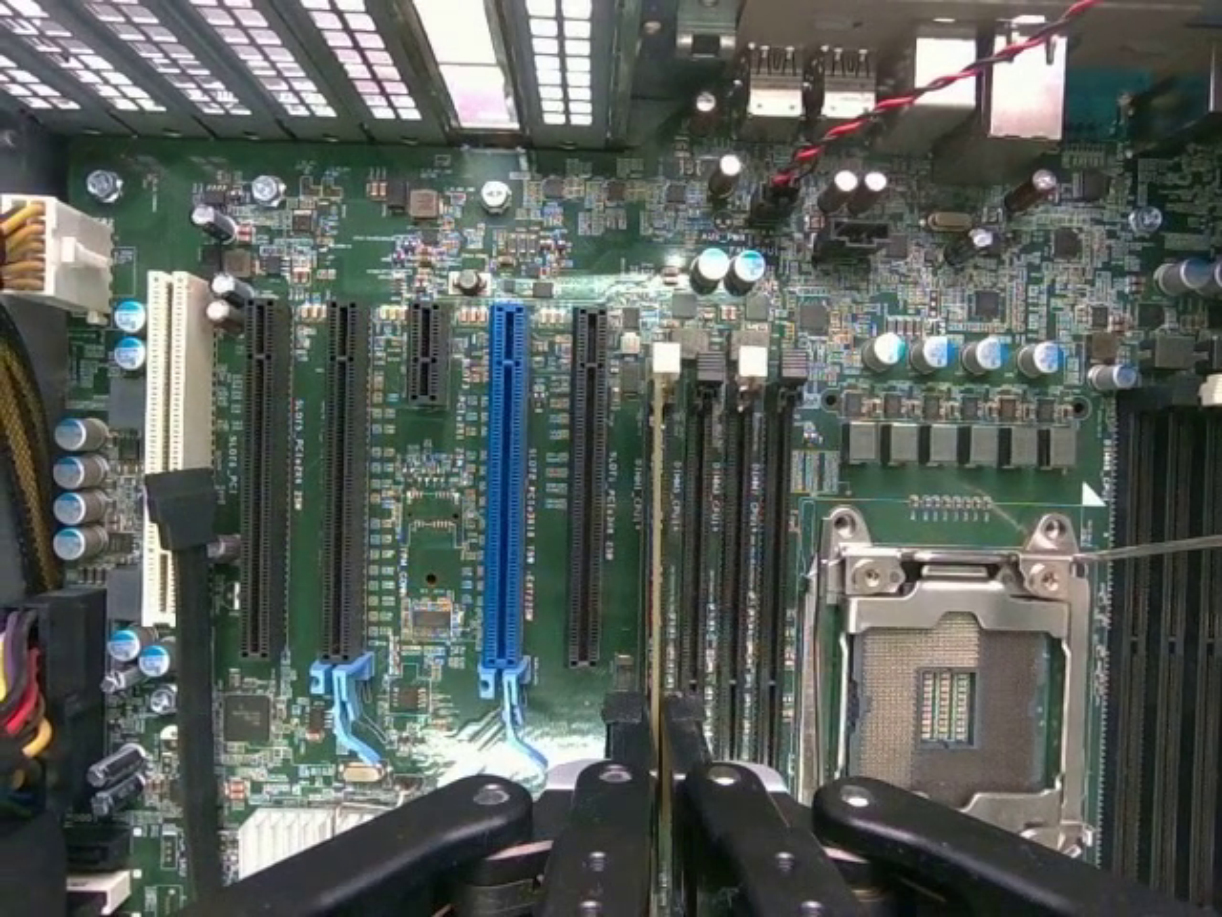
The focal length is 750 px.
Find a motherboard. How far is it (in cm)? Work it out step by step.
Location: (558, 430)
Edges: (78, 526), (1109, 519)
Apparent span = √((1109 - 78)² + (526 - 519)²) = 1031 px
Physical span ≈ 26.8 cm
Distance = focal length × physical span / apparent span = 750 × 26.8 / 1031 = 19.5 cm
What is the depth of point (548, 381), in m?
0.195
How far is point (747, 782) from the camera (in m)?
0.111
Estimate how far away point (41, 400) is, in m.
0.183
